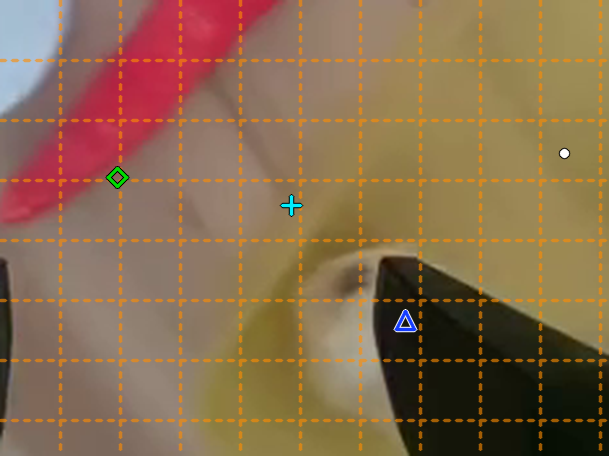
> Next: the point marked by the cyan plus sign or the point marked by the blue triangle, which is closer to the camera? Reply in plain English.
The point marked by the blue triangle is the nearer one.
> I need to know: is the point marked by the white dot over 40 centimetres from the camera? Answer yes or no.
no
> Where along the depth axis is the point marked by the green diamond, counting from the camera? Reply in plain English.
Close to 24.4 centimetres.
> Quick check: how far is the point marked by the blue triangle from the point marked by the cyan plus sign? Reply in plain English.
About 15.3 centimetres.
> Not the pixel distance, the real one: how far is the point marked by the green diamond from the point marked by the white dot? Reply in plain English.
Best guess: 12.8 centimetres.
